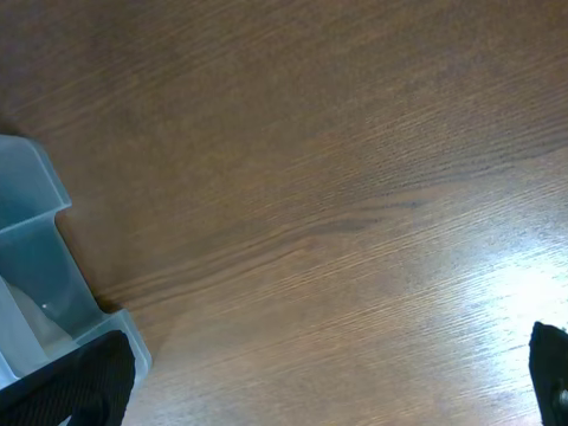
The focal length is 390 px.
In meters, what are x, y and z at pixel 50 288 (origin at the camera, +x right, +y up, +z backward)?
(-0.186, -0.060, -0.321)

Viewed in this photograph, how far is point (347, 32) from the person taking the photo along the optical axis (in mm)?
289

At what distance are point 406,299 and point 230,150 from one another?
0.195 meters

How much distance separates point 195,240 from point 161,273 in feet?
0.148

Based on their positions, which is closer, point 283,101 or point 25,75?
point 283,101

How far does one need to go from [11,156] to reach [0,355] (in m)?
0.168

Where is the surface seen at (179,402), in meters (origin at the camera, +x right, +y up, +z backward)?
(-0.099, -0.181, -0.373)

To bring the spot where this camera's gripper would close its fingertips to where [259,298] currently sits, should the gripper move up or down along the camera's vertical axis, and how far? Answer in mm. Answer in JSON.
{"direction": "down", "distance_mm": 41}

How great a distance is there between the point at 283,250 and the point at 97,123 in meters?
0.187

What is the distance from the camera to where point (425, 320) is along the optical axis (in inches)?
12.73

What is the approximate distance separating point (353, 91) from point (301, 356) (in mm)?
233

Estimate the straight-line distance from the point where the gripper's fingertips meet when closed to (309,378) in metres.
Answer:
0.280

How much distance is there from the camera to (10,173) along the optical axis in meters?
0.318

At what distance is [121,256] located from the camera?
1.151 feet

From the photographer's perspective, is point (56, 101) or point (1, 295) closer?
point (1, 295)

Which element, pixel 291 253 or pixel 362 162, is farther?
pixel 291 253

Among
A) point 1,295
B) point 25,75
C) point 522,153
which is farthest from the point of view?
point 25,75

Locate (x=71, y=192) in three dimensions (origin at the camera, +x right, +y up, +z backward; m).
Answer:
(-0.182, 0.018, -0.346)

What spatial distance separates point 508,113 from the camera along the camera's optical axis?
283 mm

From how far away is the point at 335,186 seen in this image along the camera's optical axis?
0.313 metres

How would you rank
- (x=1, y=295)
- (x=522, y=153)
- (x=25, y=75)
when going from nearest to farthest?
(x=1, y=295), (x=522, y=153), (x=25, y=75)

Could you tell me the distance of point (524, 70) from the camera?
0.275 metres

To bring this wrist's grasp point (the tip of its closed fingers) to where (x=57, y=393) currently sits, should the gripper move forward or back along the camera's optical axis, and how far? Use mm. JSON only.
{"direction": "back", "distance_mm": 22}

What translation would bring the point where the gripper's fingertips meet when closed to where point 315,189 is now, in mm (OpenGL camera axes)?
(19, 53, -221)

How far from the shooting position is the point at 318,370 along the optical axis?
0.347 metres

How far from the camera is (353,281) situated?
32.6 centimetres

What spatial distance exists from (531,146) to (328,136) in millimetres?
160
